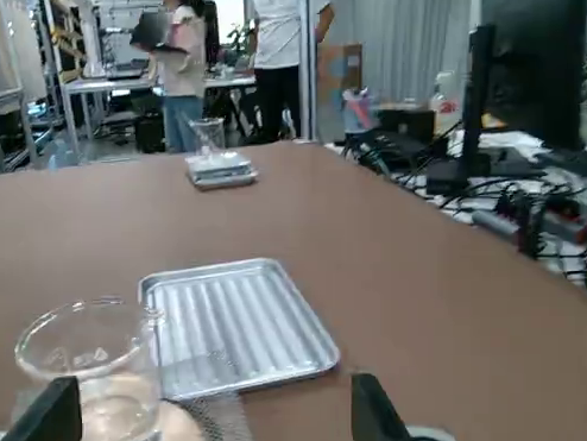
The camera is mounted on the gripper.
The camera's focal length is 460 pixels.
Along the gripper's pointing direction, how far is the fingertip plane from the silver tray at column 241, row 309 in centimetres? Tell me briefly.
It's 40 cm.
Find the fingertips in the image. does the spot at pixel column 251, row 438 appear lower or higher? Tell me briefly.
In the image, the spot at pixel column 251, row 438 appears lower than the fingertips.
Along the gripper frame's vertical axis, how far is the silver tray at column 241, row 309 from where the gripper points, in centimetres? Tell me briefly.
Move the gripper 11 cm down.
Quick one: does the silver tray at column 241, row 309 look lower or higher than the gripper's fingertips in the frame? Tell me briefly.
The silver tray at column 241, row 309 is higher in the frame.
